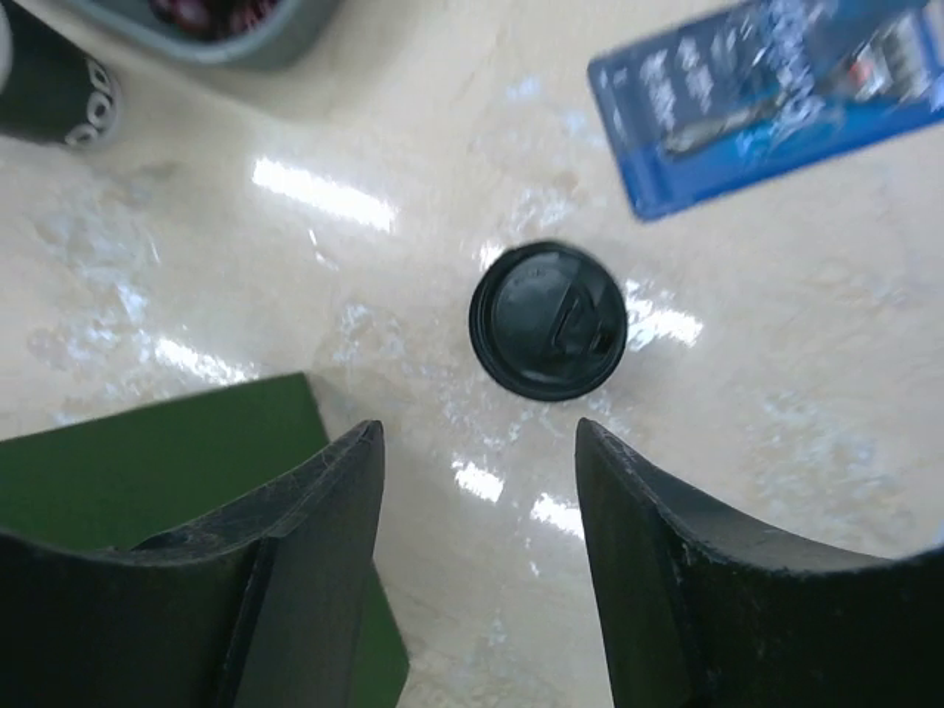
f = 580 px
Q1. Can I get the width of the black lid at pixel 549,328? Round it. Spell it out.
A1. four inches

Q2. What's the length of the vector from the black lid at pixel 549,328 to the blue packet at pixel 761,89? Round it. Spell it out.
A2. seven inches

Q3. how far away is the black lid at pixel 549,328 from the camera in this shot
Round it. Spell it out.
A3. thirteen inches

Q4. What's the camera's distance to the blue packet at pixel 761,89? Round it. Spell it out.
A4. thirteen inches

